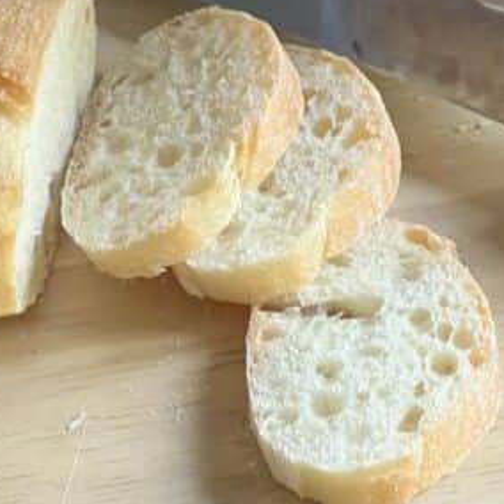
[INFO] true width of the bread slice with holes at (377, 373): 0.048 meters
